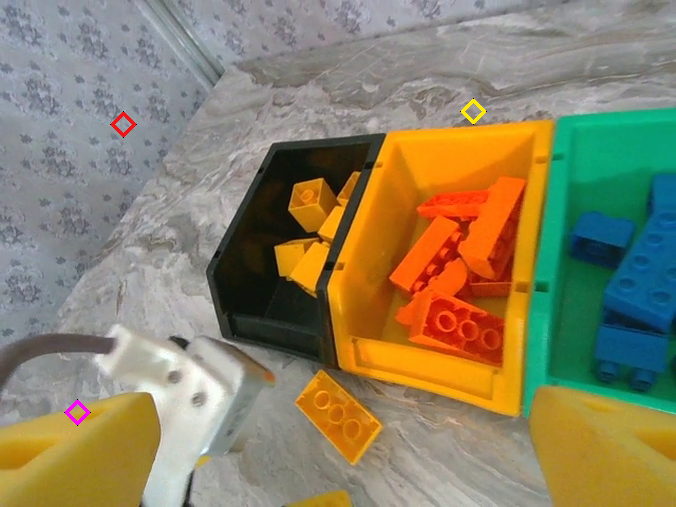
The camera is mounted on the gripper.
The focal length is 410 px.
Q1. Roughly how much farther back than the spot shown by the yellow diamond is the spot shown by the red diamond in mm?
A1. 242 millimetres

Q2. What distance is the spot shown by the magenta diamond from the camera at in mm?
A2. 80 millimetres

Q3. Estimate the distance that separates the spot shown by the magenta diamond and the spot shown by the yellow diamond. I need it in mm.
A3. 416 millimetres

